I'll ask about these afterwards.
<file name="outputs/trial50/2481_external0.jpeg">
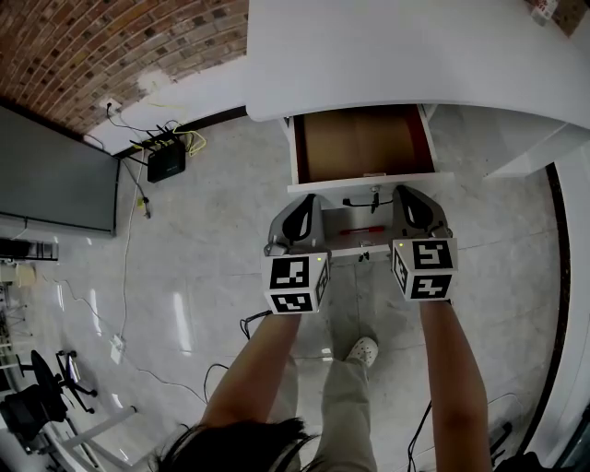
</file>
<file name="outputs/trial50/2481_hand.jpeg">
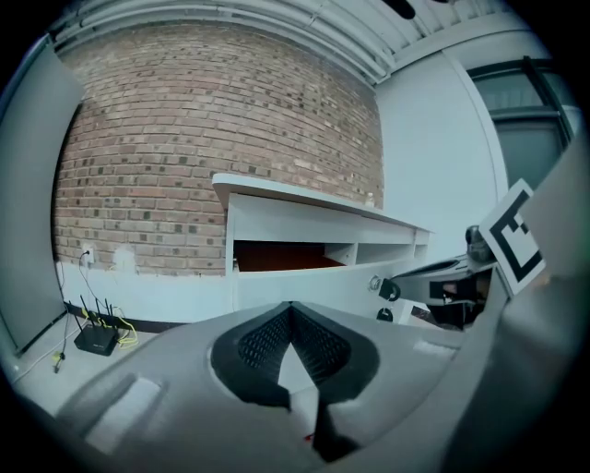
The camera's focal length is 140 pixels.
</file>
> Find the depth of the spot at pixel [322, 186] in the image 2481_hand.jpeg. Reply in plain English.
It's 936 mm away.
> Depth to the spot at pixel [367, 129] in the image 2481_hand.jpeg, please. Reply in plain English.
It's roughly 1109 mm from the lens.
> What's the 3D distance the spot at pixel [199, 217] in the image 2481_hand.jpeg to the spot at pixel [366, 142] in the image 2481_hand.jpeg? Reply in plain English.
Approximately 1509 mm.
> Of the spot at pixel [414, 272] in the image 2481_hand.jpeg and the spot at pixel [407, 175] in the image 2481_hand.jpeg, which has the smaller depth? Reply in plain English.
That would be the spot at pixel [414, 272] in the image 2481_hand.jpeg.
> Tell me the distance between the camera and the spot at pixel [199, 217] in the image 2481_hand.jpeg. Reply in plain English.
That's 638 mm.
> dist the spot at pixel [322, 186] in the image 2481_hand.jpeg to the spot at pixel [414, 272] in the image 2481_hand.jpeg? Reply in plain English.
Close to 881 mm.
